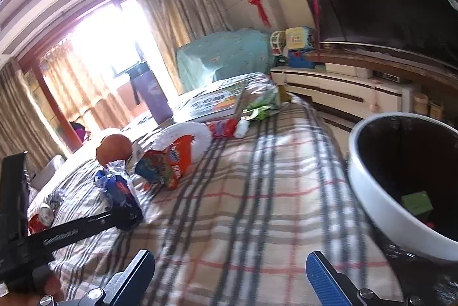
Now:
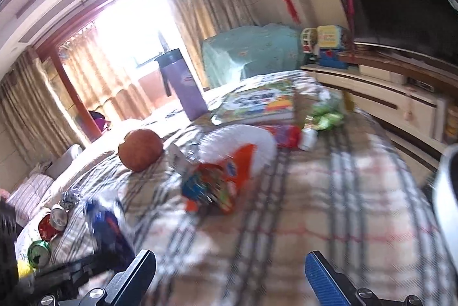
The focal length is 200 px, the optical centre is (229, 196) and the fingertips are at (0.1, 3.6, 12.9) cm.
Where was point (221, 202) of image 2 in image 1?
[167, 180]
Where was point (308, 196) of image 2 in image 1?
[231, 169]
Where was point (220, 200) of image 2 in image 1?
[166, 179]
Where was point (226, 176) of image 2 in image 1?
[170, 160]
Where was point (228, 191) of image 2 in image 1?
[173, 172]
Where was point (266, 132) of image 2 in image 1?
[204, 125]
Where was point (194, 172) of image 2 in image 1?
[144, 158]
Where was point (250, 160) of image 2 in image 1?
[190, 148]
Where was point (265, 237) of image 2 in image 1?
[195, 201]
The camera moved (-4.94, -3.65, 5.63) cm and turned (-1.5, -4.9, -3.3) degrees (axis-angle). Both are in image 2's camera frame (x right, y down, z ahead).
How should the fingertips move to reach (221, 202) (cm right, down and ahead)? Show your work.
Same point in image 1: (167, 180)
Lens distortion: too large to triangulate
Depth by eye ≈ 19.7 cm
Right of the camera = (x - centre x) × depth / focal length = (221 - 229) × 19.7 / 200 = -0.8 cm
Down from the camera = (y - centre y) × depth / focal length = (202 - 196) × 19.7 / 200 = 0.6 cm
From the fingertips = (right, down, depth) - fingertips = (-0.8, 0.6, 19.7) - (0.1, 3.6, 12.9) = (-0.9, -3.0, 6.8) cm
Between the fingers? no
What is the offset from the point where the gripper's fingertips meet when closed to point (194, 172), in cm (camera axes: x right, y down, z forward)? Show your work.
Same point in image 1: (144, 158)
Lens distortion: too large to triangulate
Depth by eye ≈ 17.0 cm
Right of the camera = (x - centre x) × depth / focal length = (194 - 229) × 17.0 / 200 = -3.0 cm
Down from the camera = (y - centre y) × depth / focal length = (172 - 196) × 17.0 / 200 = -2.0 cm
From the fingertips = (right, down, depth) - fingertips = (-3.0, -2.0, 17.0) - (0.1, 3.6, 12.9) = (-3.1, -5.6, 4.1) cm
Between the fingers? no
